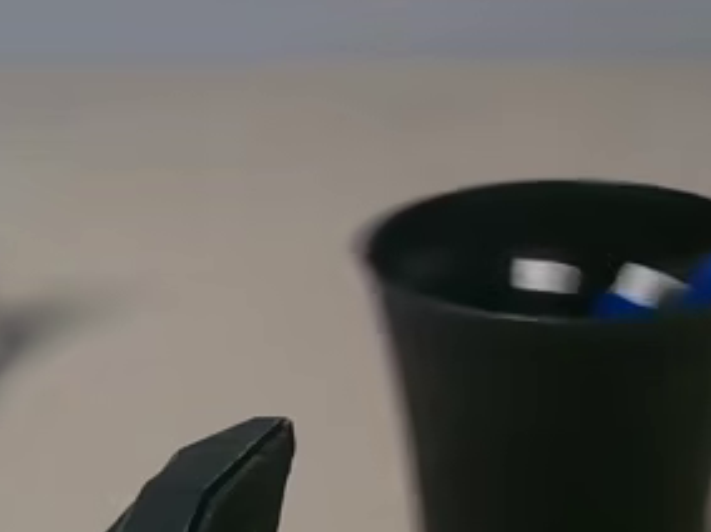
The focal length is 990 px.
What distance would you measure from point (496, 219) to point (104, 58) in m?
1.367

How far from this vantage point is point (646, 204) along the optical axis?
0.749ft

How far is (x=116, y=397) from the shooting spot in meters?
0.399

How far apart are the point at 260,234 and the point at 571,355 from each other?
0.430 m

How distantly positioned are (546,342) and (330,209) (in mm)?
461

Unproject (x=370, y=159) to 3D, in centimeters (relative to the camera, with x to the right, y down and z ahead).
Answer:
(1.2, -7.6, 73.2)

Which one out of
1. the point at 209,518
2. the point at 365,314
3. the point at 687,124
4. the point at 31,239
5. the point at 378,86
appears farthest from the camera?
the point at 378,86

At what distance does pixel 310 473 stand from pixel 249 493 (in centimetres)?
23.2

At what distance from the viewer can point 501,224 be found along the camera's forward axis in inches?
9.21

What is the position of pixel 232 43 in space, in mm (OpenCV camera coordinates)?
(-172, -315, 1476)

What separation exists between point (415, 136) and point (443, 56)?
677mm

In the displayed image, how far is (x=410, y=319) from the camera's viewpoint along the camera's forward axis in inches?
7.06

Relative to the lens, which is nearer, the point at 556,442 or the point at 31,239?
the point at 556,442

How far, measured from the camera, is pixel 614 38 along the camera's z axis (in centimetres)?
139.8

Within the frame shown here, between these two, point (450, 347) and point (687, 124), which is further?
point (687, 124)

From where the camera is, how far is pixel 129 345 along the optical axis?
0.447 metres

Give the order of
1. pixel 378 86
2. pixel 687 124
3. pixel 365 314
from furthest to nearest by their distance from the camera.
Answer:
pixel 378 86
pixel 687 124
pixel 365 314

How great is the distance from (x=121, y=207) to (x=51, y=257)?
92mm

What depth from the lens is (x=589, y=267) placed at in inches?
9.20

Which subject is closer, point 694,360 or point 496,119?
point 694,360

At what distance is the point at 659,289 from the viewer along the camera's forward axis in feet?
0.729

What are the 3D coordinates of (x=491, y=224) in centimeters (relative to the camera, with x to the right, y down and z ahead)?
(3.2, -1.0, 23.3)

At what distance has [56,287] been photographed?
0.521 meters
